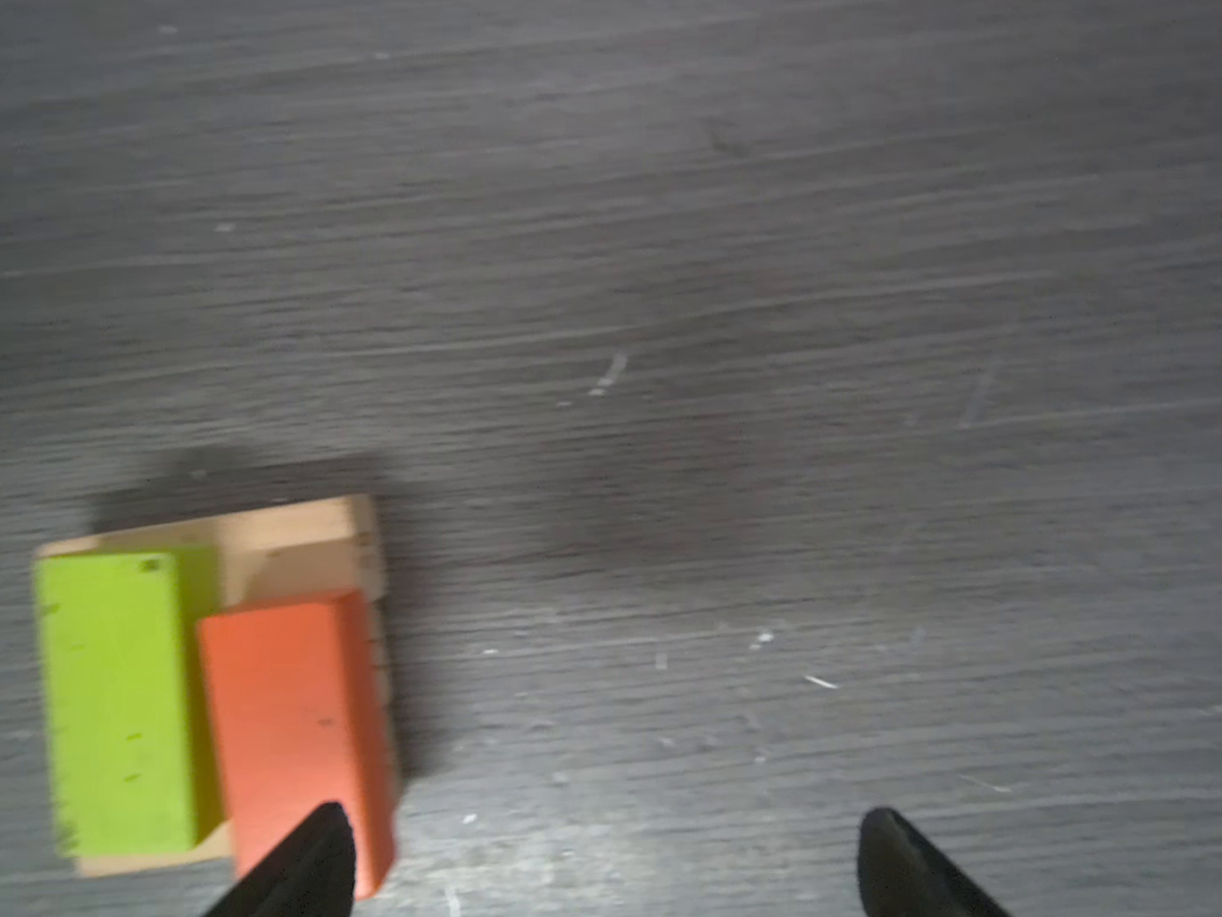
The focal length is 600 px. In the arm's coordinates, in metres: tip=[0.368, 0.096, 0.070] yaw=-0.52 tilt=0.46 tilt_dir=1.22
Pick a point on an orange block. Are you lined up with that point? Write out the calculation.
Orange block: pixel (294, 696)
Going straight down, the gripper lands at: (623, 704)
Error right in the picture ≈ -0.066 m
Error up in the picture ≈ 0.012 m
Picture right, in the arm's axes = (cos(yaw), sin(yaw)) = (cos(-0.52), sin(-0.52)) = (0.868, -0.497)
Picture up, in the arm's axes = (-sin(yaw), cos(yaw)) = (0.497, 0.868)
Move = error right × picture right + error up × picture up = -0.066 × (0.868, -0.497) + 0.012 × (0.497, 0.868) = (-0.051, 0.043) m
Target = tip + move = (0.368, 0.096) + (-0.051, 0.043) = (0.317, 0.139) m
Length of the move = √((-0.051)² + 0.043²) = 0.067 m
Lined up (within 0.02 m)? 0.067 ≥ 0.02, so no
